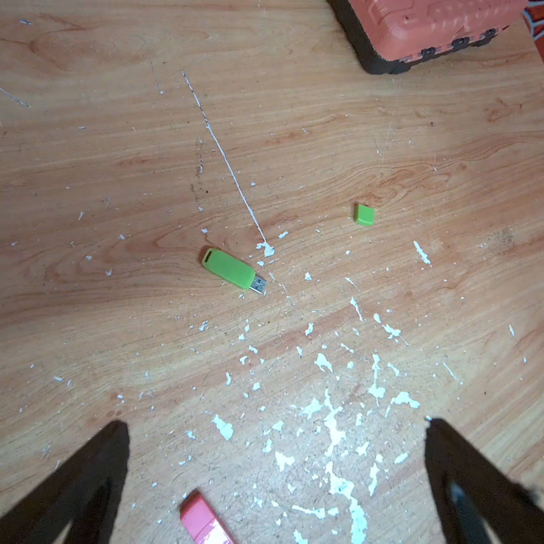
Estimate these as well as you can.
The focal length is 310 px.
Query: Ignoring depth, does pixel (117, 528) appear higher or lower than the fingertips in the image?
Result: lower
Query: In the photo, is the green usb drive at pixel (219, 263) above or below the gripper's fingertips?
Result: above
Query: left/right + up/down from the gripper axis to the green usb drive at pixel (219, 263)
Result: 48 mm to the left; 25 mm down
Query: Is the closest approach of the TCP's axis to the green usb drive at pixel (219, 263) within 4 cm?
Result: no
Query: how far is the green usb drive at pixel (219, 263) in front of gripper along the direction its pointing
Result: 161 mm
